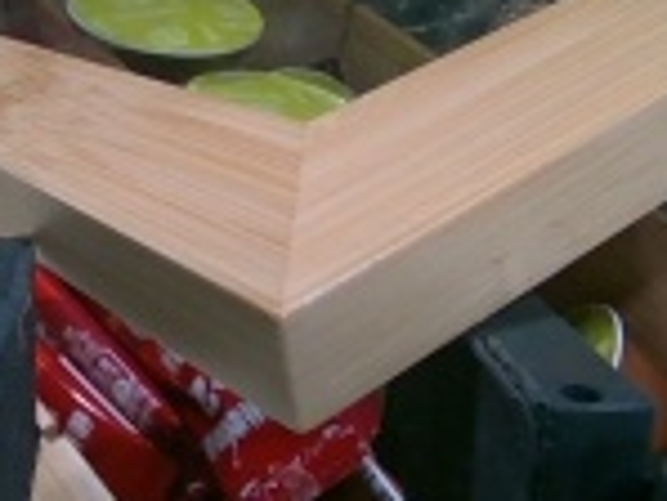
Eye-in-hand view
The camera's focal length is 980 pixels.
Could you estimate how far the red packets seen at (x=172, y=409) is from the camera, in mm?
In this image, the depth of the red packets seen at (x=172, y=409) is roughly 178 mm.
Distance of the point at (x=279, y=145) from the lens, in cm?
The estimated depth of the point at (x=279, y=145) from the camera is 9.4 cm.
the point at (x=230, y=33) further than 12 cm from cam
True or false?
true
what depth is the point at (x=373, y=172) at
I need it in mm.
Measured from the camera, the point at (x=373, y=172) is 88 mm away.
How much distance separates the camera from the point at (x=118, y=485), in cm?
The estimated depth of the point at (x=118, y=485) from the camera is 17.7 cm.
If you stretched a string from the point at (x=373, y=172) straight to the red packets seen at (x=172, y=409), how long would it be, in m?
Taking depth into account, the point at (x=373, y=172) and the red packets seen at (x=172, y=409) are 0.103 m apart.
